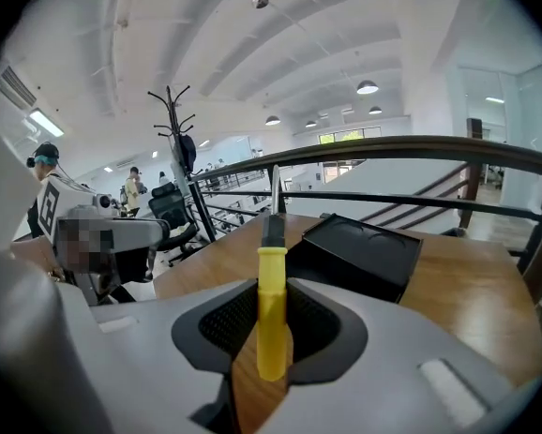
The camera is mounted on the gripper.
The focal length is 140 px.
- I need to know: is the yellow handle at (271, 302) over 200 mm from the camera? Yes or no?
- no
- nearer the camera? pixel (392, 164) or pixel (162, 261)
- pixel (392, 164)
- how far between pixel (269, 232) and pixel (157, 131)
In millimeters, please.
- approximately 5209 mm
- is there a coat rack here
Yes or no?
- yes
